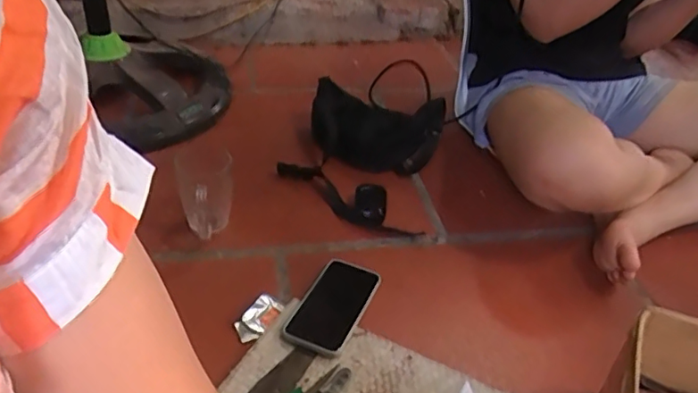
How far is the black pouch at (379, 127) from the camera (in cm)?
105.4
